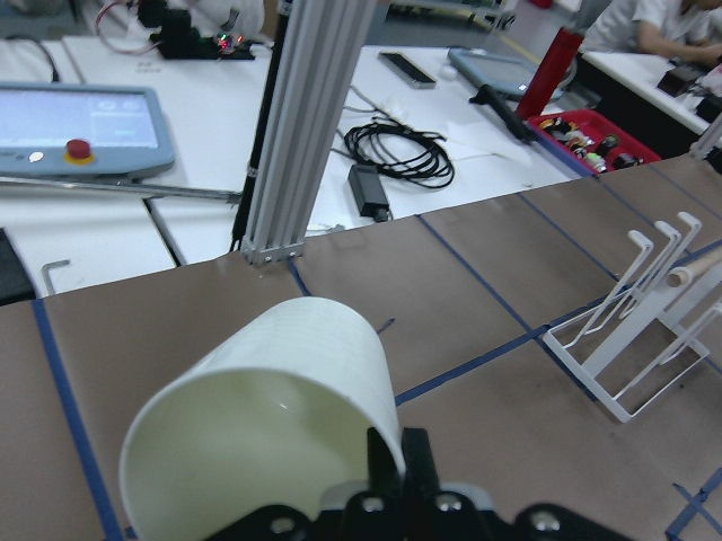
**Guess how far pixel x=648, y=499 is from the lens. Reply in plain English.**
The estimated depth of pixel x=648, y=499 from the camera is 52.3 cm.

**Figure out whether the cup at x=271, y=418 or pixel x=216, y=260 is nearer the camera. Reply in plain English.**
Of the cup at x=271, y=418 and pixel x=216, y=260, the one nearer the lens is the cup at x=271, y=418.

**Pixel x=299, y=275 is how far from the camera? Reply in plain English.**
Looking through the camera, pixel x=299, y=275 is about 59.5 cm away.

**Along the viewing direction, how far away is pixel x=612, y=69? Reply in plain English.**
Pixel x=612, y=69 has a depth from the camera of 200.1 cm.

